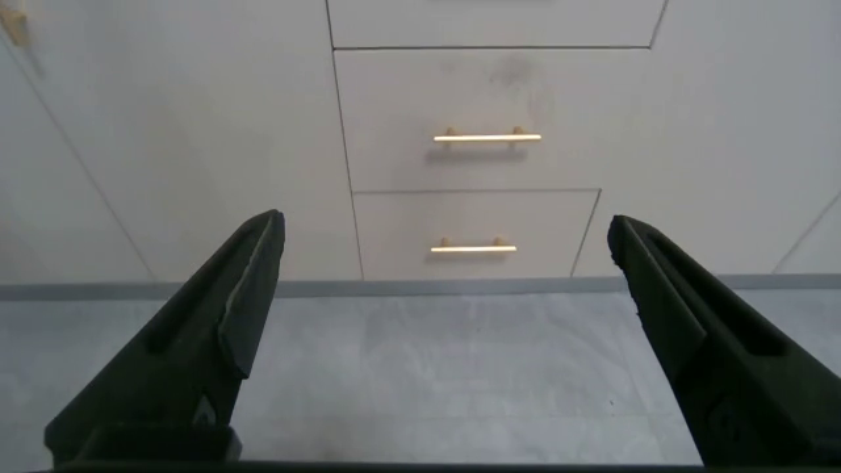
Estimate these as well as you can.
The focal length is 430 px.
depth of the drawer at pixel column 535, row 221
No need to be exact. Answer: 72 cm
